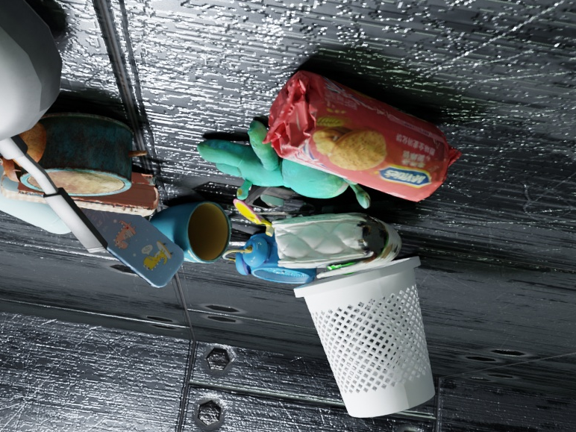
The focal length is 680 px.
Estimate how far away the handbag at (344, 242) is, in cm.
85.2
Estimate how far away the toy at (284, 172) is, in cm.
71.1
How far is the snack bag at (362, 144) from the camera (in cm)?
59.8
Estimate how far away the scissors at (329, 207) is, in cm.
87.1
